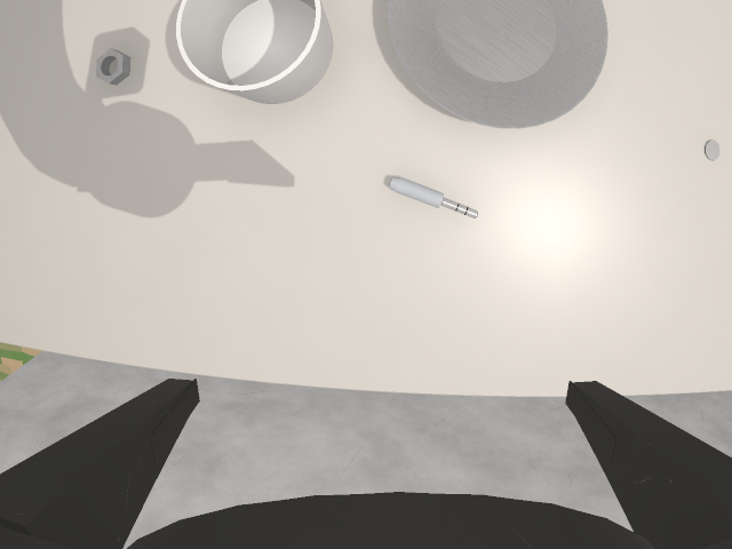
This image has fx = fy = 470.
Guess how far the point at [718, 37] is from the lens. Report lengths in centimetres.
=> 30.3 centimetres
please estimate depth for the point at [676, 268]
Report lengths in centimetres.
=> 36.0 centimetres
Check whether the distance from the camera to the mug @ [256, 46] is below 20 centimetres. Write 1 for yes and 0 for no.
=> 0
Say whether the plug @ [428, 196] is located less than 65 centimetres from the camera that shot this. Write 1 for yes and 0 for no.
=> 1
Depth to the nut @ [105, 64], please. Report lengths in centimetres.
=> 31.5 centimetres
What depth would a depth sensor at the camera report for the coin @ [711, 150]? Report lengths in centimetres.
=> 32.9 centimetres
